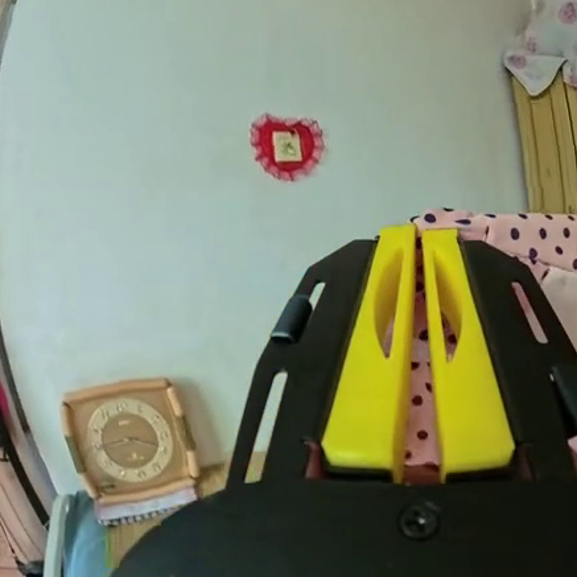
The spot at (512,31) lies at roughly 2.32 m from the camera.
The segment joining the spot at (210,268) and the spot at (544,29) has a length of 3.07 m.
Measured in 3D, the distance from the spot at (512,31) to the spot at (196,246) is 3.16 m.
